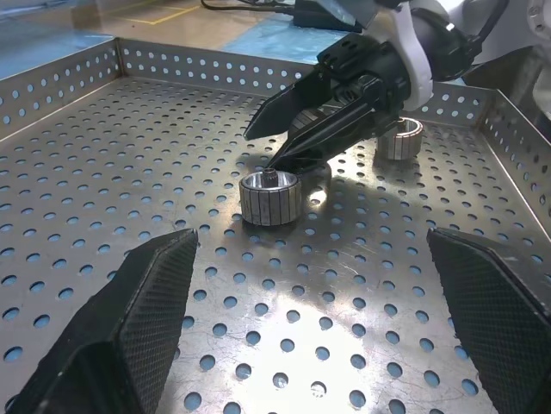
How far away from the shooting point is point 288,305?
0.16 meters

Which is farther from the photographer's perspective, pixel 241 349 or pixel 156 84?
pixel 156 84

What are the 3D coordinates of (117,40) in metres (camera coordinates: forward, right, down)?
(0.366, -0.175, -0.186)

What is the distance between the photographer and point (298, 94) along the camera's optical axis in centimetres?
25.1

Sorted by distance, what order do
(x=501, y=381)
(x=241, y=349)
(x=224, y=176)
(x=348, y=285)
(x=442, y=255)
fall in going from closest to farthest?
1. (x=501, y=381)
2. (x=442, y=255)
3. (x=241, y=349)
4. (x=348, y=285)
5. (x=224, y=176)

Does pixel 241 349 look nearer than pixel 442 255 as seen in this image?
No

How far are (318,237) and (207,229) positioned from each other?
0.210ft

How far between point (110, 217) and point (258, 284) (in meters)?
0.10

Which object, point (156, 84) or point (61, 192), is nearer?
point (61, 192)

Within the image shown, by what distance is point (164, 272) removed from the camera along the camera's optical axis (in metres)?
0.08

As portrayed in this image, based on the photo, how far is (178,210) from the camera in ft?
0.68

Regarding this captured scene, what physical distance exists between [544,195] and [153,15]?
70.1 cm

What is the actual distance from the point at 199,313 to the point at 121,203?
9.7 centimetres

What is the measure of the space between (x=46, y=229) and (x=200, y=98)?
212 mm

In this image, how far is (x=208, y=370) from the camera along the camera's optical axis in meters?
0.13

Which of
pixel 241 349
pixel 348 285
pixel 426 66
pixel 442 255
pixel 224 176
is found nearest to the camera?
pixel 442 255

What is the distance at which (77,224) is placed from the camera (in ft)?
0.62

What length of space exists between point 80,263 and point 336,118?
0.538ft

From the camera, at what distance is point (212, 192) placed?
0.731 feet

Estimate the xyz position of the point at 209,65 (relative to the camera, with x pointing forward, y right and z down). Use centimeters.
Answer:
(36.2, -7.2, -15.6)

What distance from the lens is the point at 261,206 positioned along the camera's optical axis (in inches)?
7.50

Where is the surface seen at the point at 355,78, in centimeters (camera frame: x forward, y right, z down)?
(21.0, 5.0, -8.2)

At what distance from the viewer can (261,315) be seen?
0.15 meters
